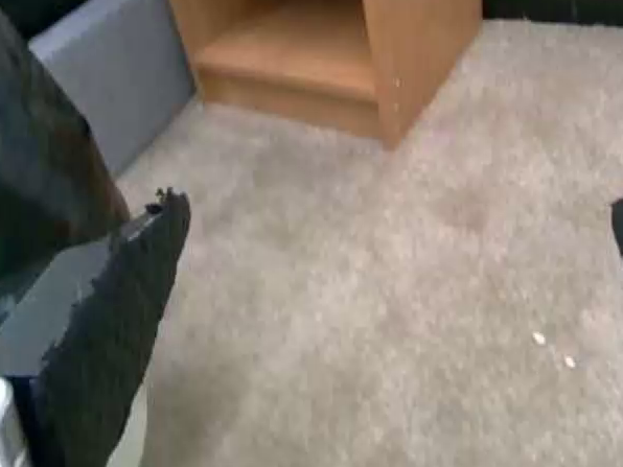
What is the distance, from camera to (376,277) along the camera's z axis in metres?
0.552

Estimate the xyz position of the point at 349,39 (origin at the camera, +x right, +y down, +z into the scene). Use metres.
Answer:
(0.059, -0.224, 0.774)

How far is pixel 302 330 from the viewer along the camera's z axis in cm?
53.4

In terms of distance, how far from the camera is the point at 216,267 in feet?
2.081

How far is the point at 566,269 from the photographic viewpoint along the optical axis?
19.17 inches

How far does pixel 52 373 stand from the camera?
3.08 inches

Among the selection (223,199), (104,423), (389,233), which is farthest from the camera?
(223,199)

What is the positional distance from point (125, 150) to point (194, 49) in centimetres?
17.1

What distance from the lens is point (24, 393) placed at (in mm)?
76

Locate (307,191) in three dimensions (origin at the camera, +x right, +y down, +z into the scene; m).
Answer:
(-0.004, -0.042, 0.683)

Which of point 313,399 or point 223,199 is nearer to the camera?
point 313,399

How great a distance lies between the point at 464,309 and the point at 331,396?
0.474 feet

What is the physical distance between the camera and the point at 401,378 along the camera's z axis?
465mm

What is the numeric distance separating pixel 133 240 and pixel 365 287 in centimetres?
45.5

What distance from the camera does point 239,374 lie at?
0.520 m

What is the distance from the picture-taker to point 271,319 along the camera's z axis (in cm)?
55.7

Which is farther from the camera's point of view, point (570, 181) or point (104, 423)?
point (570, 181)

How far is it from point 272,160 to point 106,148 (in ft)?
0.868

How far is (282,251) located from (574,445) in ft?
1.159

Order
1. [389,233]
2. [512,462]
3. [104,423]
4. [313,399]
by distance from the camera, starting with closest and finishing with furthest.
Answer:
[104,423] → [512,462] → [313,399] → [389,233]

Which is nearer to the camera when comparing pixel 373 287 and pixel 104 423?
pixel 104 423

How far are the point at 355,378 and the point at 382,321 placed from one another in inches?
2.25

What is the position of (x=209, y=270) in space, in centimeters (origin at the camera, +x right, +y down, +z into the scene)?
(-12.2, 3.3, 63.5)
